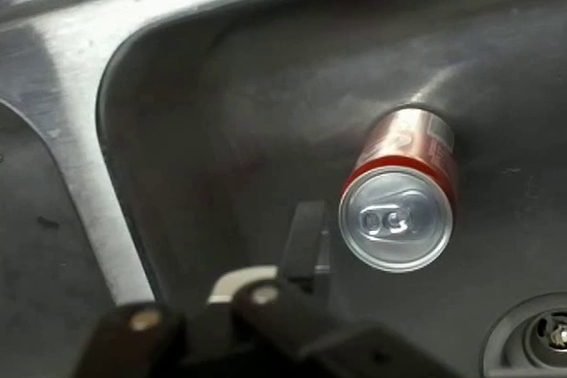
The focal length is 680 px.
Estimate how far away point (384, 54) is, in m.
0.398
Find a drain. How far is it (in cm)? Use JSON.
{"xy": [563, 331], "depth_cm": 44.3}
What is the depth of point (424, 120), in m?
0.379
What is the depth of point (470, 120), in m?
0.405
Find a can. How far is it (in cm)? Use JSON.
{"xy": [398, 189], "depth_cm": 31.4}
